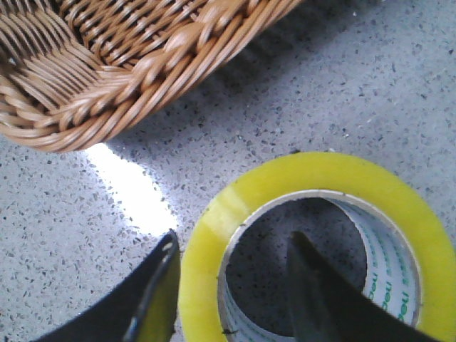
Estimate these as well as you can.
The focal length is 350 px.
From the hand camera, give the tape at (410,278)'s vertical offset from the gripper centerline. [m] The tape at (410,278) is 0.023 metres down.
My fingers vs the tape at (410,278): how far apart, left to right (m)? Around 0.073 metres to the right.
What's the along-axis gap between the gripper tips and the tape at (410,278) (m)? Around 0.019 metres forward.
